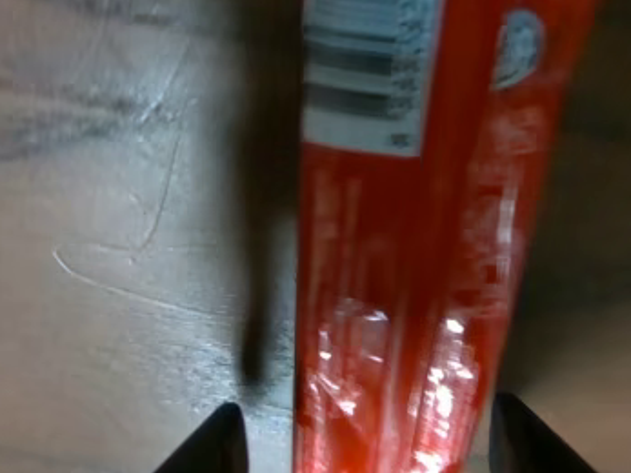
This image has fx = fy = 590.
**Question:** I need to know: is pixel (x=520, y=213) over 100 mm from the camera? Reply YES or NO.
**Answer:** NO

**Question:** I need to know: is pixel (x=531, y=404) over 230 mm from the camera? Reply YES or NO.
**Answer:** NO

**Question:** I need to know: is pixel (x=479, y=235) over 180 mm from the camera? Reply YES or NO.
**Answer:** NO

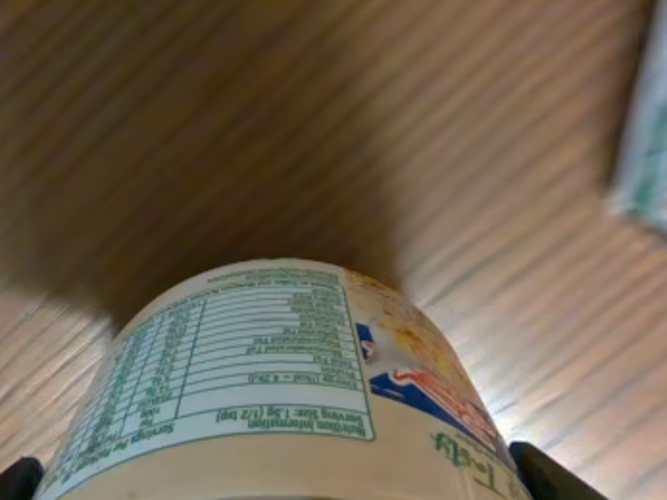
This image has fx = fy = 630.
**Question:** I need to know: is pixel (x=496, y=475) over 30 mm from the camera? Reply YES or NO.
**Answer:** YES

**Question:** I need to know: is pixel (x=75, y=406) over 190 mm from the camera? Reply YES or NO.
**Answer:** NO

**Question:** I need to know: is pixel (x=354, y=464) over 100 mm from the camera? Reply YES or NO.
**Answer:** NO

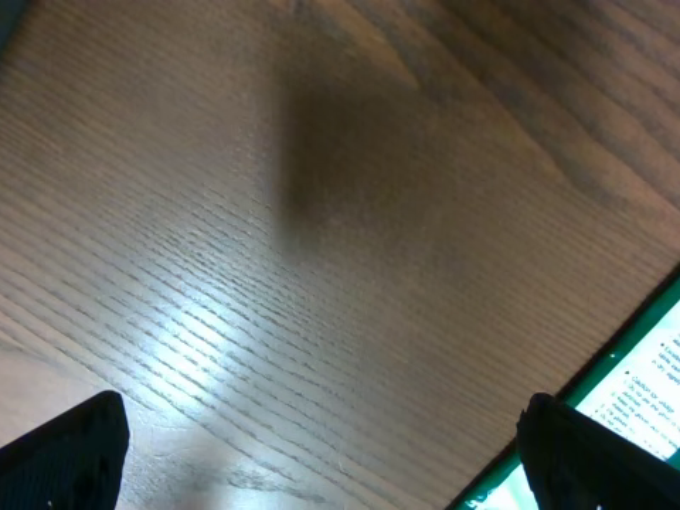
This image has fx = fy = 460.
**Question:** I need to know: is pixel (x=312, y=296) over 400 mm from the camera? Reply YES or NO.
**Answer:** NO

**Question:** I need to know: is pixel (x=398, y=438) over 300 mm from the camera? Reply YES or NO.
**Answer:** NO

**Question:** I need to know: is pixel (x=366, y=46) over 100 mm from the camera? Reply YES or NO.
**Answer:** YES

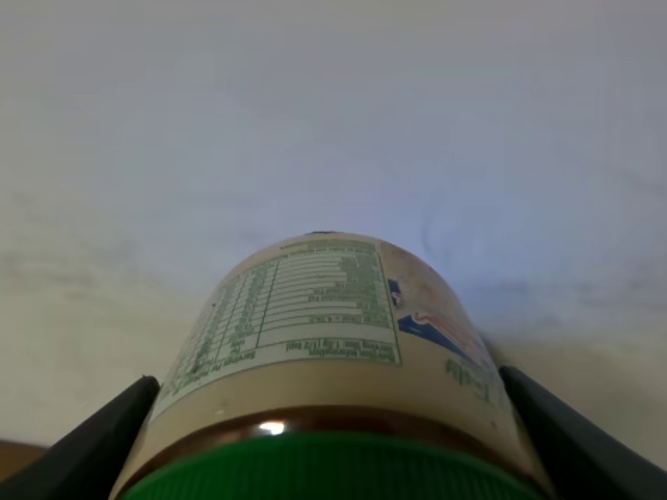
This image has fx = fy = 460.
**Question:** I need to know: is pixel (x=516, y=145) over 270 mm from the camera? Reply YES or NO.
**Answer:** NO

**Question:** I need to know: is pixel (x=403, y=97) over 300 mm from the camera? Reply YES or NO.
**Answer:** NO

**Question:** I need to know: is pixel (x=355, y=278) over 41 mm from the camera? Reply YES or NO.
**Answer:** YES

